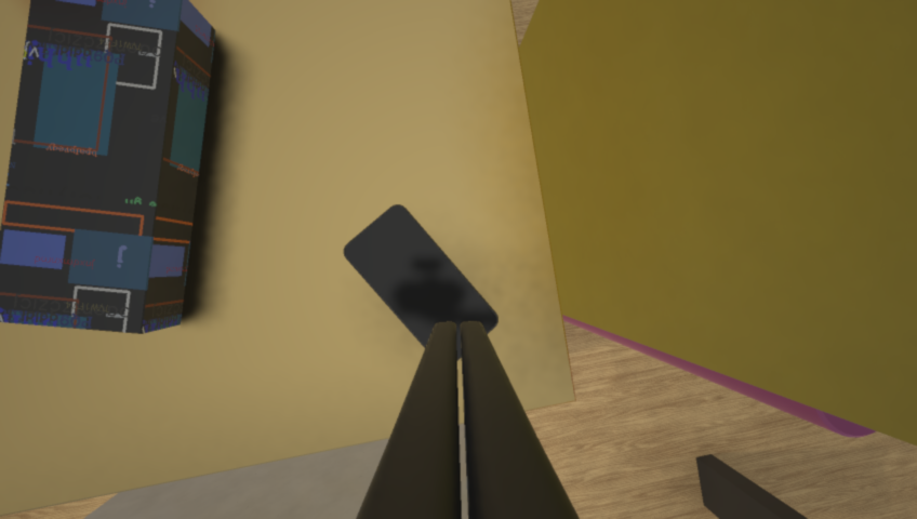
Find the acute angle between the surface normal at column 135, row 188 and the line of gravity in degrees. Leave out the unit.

0

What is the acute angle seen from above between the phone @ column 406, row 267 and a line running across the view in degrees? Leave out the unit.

49

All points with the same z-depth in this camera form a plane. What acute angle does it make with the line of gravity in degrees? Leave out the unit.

85

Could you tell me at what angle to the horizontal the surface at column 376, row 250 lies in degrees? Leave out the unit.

0

